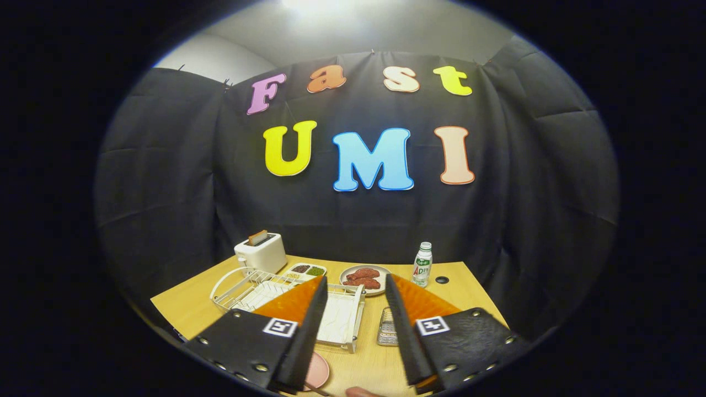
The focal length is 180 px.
Depth reading at the surface at (402, 231)? Measure in centimetres.
75.9 cm.
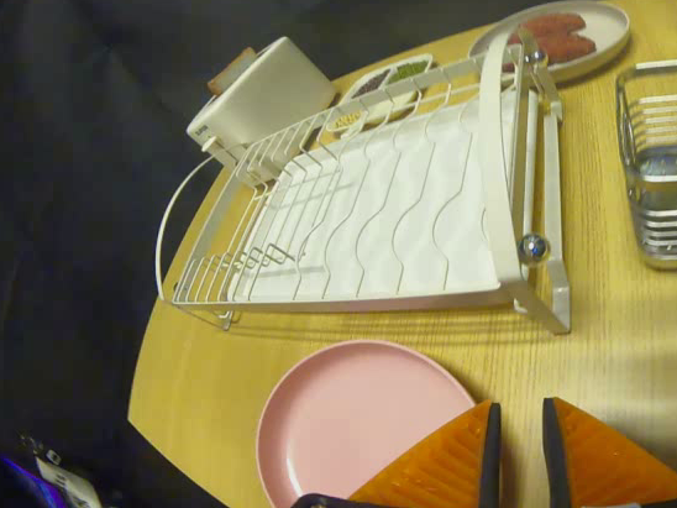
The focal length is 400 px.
Depth reading at the surface at (586, 239)? Measure in centimetres.
22.9 cm.
